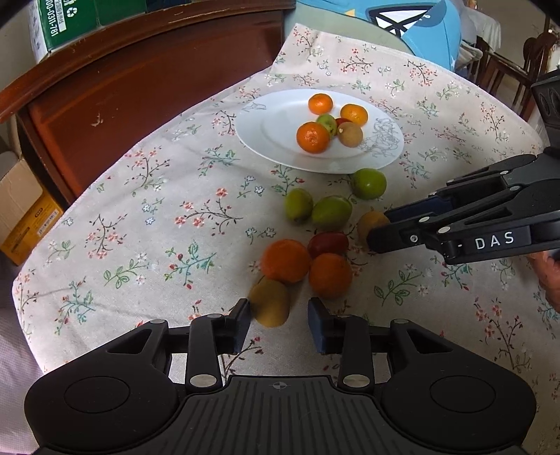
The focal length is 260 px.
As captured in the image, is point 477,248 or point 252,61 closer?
point 477,248

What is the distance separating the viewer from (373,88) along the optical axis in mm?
382

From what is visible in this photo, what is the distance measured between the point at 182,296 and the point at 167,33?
0.29m

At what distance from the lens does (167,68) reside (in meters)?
0.25

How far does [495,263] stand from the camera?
0.597 ft

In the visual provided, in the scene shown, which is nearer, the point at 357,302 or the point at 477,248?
the point at 477,248

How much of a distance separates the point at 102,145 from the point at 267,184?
19.9 centimetres

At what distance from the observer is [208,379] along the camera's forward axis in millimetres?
62

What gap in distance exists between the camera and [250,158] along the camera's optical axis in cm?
26.6

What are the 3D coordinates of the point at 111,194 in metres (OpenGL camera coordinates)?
(-0.182, 0.051, -0.235)

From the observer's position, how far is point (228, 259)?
0.638 ft

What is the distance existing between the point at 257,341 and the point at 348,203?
0.12m

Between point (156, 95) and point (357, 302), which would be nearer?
point (357, 302)

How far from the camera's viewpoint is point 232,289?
0.18m

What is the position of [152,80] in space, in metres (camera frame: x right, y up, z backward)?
(-0.154, 0.194, -0.242)

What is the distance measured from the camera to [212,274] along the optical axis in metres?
0.19

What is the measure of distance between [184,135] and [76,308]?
0.23m
